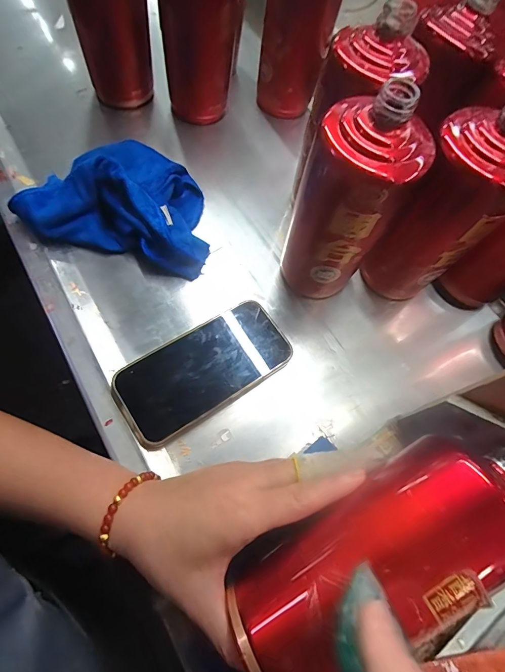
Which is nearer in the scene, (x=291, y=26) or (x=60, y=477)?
(x=60, y=477)

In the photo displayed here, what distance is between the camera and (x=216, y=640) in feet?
0.69

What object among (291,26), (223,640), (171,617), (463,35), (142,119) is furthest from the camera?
(142,119)

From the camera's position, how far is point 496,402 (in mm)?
236

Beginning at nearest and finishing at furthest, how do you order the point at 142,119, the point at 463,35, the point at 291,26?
the point at 463,35 → the point at 291,26 → the point at 142,119

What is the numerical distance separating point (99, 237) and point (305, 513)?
1.073ft

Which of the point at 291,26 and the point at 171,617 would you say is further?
the point at 291,26

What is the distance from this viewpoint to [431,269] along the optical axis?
346 mm

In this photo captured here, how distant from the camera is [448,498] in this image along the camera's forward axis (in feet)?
0.70

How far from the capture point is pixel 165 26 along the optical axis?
1.355 ft

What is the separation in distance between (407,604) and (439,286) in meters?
0.31

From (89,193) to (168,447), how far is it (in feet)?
0.83

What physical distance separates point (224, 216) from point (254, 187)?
2.55 inches

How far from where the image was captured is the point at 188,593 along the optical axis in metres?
0.22

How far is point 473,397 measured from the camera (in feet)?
0.83

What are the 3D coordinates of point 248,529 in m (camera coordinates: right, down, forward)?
(-0.002, 0.116, 0.219)

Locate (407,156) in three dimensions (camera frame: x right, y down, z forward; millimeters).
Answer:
(104, -121, 245)

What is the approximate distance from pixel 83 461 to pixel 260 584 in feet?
0.51

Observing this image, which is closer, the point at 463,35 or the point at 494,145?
the point at 494,145

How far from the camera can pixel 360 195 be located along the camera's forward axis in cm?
24.8

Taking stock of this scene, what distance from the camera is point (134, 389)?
1.058 ft

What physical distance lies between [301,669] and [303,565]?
0.152ft

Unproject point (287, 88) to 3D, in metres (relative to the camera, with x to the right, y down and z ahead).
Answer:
(0.044, -0.311, 0.458)
